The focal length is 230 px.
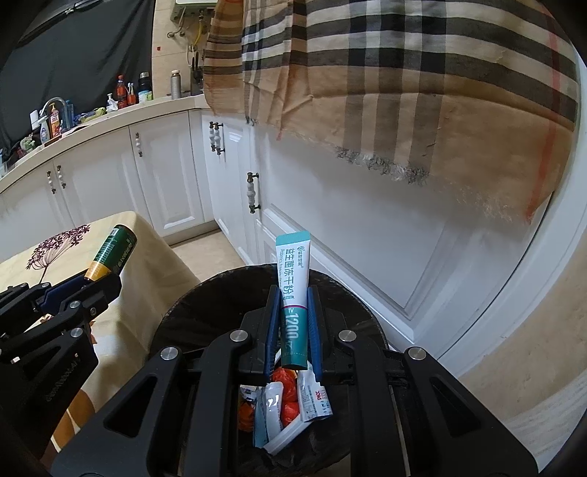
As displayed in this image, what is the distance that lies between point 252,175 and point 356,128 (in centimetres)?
38.1

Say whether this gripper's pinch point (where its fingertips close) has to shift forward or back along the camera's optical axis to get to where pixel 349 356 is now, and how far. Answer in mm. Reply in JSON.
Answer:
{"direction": "back", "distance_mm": 57}

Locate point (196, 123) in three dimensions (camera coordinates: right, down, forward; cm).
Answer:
(-46.0, -52.9, 89.3)

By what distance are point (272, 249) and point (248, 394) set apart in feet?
1.434

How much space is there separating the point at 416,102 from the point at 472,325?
0.261 metres

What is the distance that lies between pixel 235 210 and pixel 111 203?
0.671 metres

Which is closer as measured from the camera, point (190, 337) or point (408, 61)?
point (408, 61)

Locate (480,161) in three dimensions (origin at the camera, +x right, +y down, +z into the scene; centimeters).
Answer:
(15.0, -6.1, 13.0)

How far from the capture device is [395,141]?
0.184m

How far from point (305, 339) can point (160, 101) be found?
160.6 cm

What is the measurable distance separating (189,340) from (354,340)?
262mm

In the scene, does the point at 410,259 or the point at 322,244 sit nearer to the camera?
the point at 410,259

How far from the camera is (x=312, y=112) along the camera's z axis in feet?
0.811

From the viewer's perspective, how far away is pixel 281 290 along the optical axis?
12.0 cm

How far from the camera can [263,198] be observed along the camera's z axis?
1.896 ft

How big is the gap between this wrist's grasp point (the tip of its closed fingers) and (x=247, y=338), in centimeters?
5.6

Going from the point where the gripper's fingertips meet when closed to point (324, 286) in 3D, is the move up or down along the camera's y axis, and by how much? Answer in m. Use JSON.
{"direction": "down", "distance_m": 0.032}

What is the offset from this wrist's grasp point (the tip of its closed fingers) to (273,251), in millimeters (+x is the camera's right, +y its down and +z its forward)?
(-62, 6, 511)

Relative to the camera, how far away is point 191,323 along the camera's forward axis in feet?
0.874

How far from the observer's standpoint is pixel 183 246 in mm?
1155

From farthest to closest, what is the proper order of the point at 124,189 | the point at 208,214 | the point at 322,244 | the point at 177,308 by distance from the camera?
the point at 208,214 > the point at 124,189 > the point at 322,244 > the point at 177,308

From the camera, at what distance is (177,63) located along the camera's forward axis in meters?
0.998

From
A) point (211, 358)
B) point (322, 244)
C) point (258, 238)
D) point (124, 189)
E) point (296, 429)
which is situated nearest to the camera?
point (211, 358)

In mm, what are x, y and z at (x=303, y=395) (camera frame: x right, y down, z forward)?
(11, 197, 231)

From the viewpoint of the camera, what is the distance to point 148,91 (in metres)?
1.027

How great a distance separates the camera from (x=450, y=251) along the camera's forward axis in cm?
21.3

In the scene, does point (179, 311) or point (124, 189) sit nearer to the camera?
point (179, 311)
